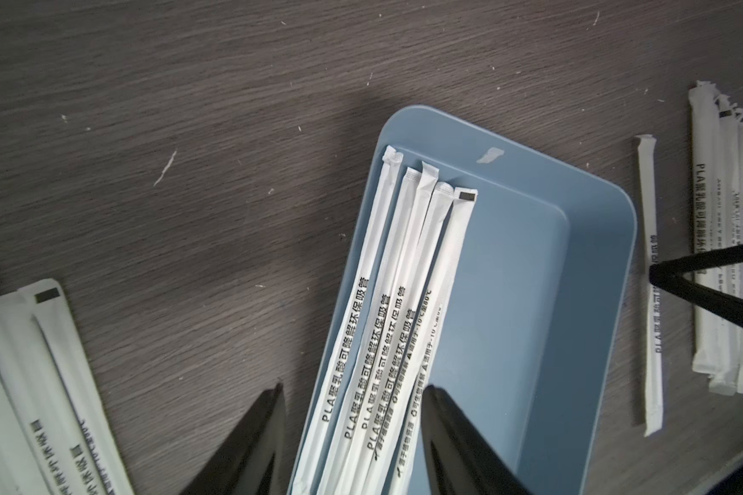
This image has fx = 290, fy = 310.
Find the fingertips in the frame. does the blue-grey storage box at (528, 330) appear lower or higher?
Higher.
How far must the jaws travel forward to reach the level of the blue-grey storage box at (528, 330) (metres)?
Around 0.103 m.
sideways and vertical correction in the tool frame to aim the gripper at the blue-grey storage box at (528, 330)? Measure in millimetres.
Right: 138 mm, down: 62 mm.
